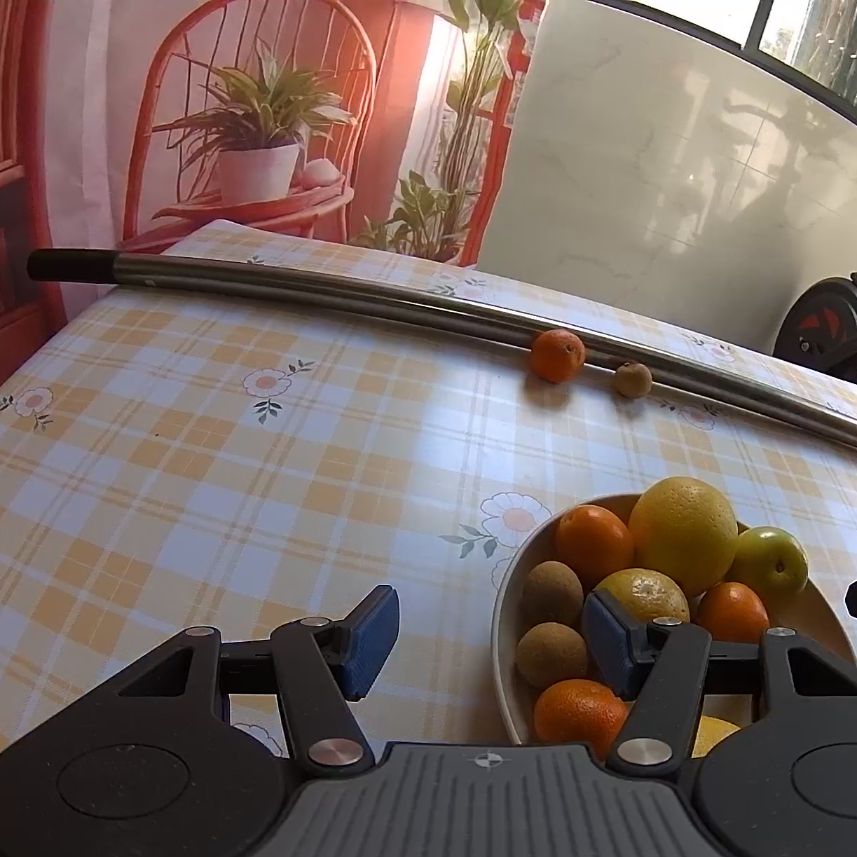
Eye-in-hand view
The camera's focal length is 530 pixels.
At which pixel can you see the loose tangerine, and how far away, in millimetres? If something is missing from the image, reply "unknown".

<556, 356>, 360 millimetres

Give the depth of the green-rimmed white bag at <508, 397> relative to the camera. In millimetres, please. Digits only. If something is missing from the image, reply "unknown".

unknown

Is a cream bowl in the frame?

yes

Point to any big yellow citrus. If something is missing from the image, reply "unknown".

<682, 533>

